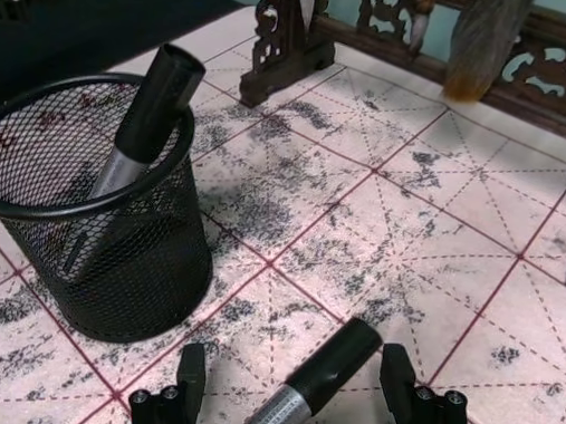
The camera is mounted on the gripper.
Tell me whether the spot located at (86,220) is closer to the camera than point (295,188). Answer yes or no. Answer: yes
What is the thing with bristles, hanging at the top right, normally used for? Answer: It is normally used for painting or writing with ink.
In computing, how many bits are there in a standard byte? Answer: There are eight bits in a standard byte.
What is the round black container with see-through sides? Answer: It is a wire mesh pen cup.
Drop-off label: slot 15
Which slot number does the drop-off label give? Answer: The label gives slot 15.
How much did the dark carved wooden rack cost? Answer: Can't tell from the photo.
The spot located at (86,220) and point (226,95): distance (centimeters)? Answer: about 22.9 cm
